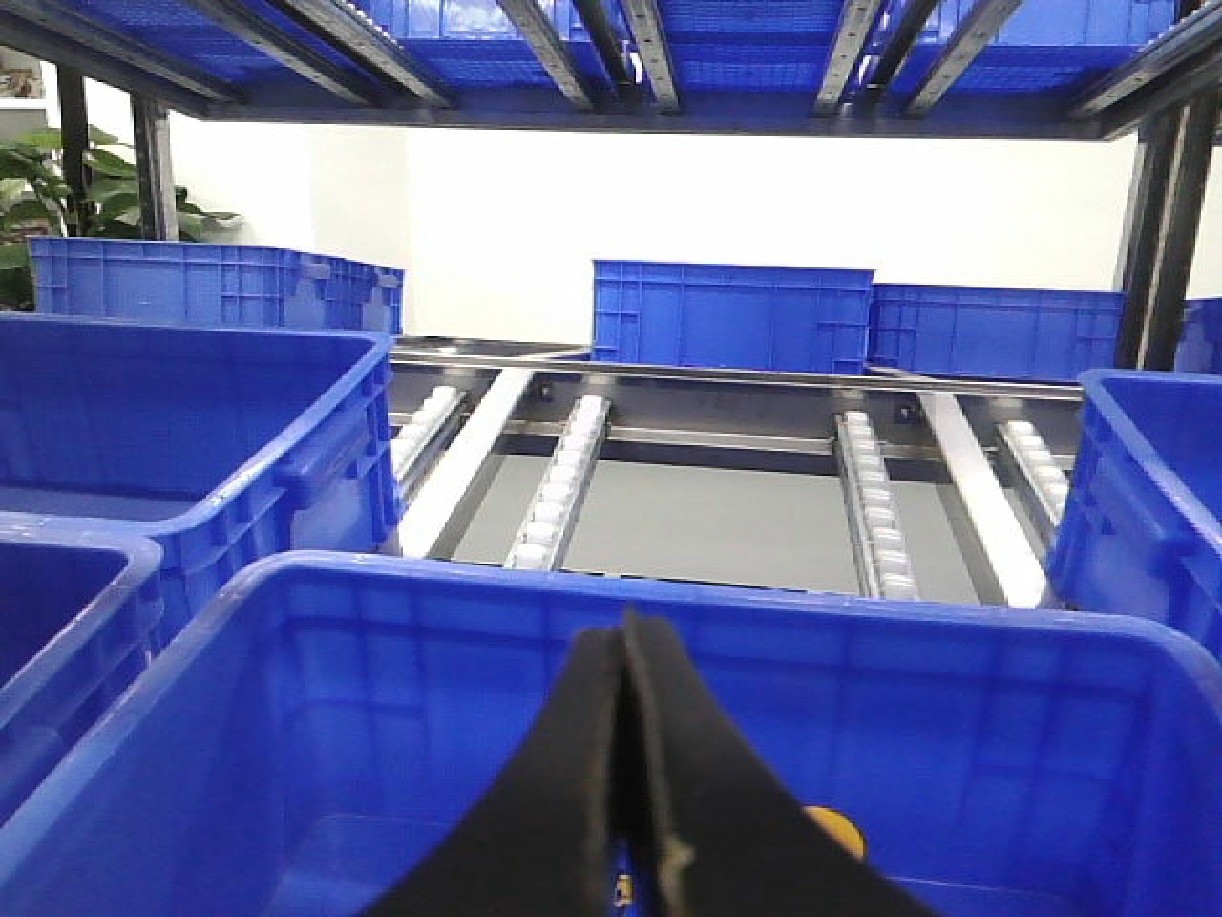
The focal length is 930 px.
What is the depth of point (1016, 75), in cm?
153.7
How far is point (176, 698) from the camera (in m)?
0.371
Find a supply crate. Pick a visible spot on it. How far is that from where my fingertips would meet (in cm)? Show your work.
Where the fingertips would meet: at (624, 693), depth ≈ 11.7 cm
Supply crate: at (799, 319), depth ≈ 134.5 cm
Forward = object depth - fingertip depth = 134.5 - 11.7 = 122.8 cm
Right of the fingertips ≈ 25.9 cm
Down from the fingertips ≈ -20.3 cm
Straight-line distance = √(forward² + right² + down²) = √(122.8² + 25.9² + (-20.3)²) = 127.1 cm
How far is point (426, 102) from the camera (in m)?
1.820
